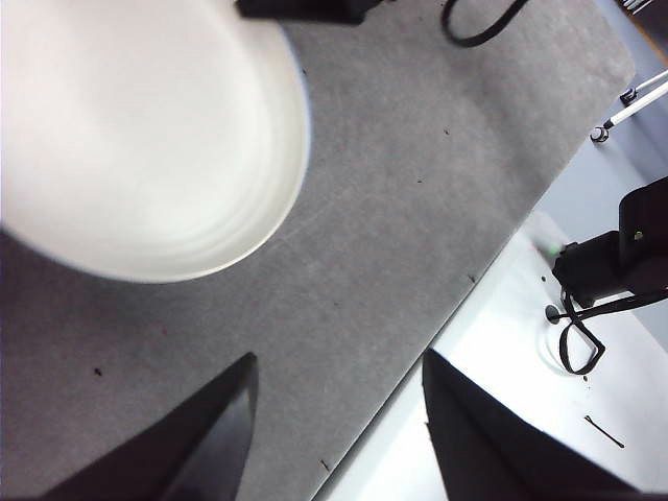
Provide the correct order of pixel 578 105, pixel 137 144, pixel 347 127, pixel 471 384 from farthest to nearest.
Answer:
pixel 578 105 → pixel 347 127 → pixel 137 144 → pixel 471 384

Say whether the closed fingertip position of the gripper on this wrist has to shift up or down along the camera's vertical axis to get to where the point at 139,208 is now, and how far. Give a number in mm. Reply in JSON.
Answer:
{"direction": "up", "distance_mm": 54}

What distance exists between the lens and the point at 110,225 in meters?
0.260

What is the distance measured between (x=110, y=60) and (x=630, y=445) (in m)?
0.564

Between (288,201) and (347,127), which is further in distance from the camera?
(347,127)

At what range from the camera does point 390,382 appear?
371 mm

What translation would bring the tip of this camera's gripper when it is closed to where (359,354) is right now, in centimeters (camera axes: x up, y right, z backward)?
(-5.0, 1.3, -24.3)

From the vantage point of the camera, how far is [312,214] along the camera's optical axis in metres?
0.387

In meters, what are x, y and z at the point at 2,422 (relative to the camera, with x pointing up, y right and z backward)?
(-0.090, -0.178, -0.249)

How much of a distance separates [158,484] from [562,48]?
2.559 feet

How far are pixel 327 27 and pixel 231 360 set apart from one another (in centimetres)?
33.3

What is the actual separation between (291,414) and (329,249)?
0.130m

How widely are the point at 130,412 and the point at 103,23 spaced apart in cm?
22.2

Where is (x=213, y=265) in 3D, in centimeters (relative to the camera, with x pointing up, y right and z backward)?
(-0.8, -7.3, -26.9)

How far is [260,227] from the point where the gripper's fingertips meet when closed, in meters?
0.176

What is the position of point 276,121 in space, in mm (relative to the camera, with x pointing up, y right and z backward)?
(84, -43, -307)

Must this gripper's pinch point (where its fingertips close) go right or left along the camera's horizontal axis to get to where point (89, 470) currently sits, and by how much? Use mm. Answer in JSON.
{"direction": "left", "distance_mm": 40}

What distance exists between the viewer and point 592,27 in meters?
0.760

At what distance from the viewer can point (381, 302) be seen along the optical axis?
39.2 centimetres

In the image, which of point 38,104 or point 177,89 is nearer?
point 38,104

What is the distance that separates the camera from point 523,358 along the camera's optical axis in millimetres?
448

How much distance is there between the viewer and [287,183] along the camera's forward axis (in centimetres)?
29.5

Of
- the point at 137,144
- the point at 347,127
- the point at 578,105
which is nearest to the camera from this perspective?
the point at 137,144

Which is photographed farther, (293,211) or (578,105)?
(578,105)

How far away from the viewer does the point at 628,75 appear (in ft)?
2.524

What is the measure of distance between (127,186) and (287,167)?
0.093 metres

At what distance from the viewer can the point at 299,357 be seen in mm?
341
